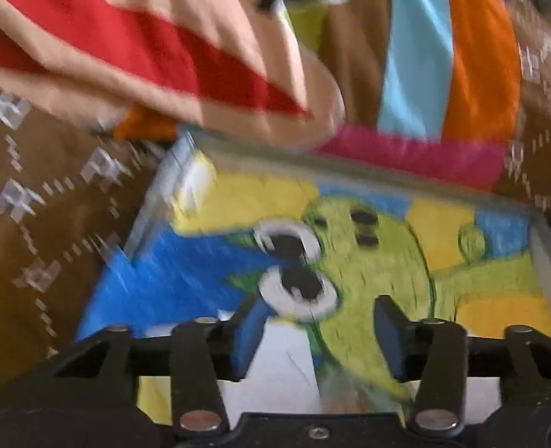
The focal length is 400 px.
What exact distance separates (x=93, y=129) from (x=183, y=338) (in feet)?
0.841

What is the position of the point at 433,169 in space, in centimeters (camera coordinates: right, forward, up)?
(14.0, 33.7, 4.8)

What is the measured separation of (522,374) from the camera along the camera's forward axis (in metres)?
0.066

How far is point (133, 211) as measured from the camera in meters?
0.288

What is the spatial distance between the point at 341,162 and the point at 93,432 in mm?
308

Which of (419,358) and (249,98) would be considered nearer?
(419,358)

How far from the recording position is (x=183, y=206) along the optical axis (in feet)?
0.984

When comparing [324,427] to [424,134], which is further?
[424,134]

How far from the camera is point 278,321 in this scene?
253mm

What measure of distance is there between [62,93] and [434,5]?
33.8 centimetres

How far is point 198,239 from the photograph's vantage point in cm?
29.4

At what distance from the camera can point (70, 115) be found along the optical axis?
0.916 ft

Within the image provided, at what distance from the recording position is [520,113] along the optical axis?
316 millimetres

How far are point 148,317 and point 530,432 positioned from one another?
0.213m

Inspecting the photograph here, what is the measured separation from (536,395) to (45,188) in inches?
12.27

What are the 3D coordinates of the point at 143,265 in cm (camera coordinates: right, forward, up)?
(-8.2, 24.0, -2.6)

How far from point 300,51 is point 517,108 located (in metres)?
0.208

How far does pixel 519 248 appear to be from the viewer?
341mm

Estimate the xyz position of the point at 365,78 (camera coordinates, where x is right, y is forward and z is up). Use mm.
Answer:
(73, 314, 122)

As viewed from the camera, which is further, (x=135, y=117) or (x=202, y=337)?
(x=135, y=117)

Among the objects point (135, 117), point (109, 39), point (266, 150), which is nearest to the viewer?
point (109, 39)

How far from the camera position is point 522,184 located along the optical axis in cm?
33.9

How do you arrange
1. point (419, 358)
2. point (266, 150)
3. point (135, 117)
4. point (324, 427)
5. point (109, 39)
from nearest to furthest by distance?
point (324, 427) < point (419, 358) < point (109, 39) < point (135, 117) < point (266, 150)
